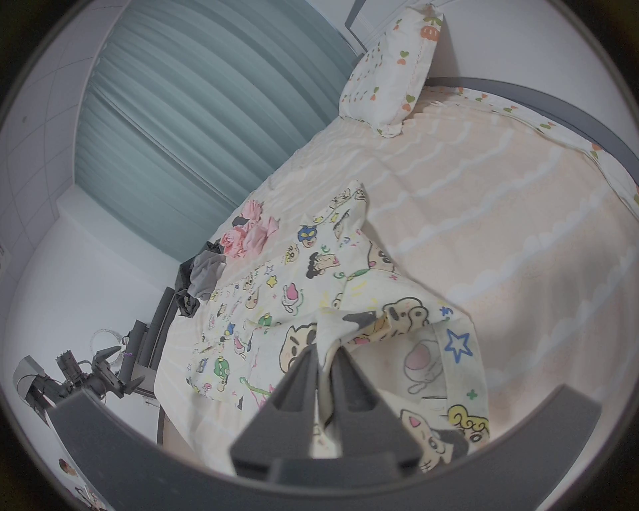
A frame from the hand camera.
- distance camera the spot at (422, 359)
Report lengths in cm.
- 11.2 cm
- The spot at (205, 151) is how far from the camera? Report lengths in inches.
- 47.9 in
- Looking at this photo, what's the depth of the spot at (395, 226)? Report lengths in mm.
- 212 mm
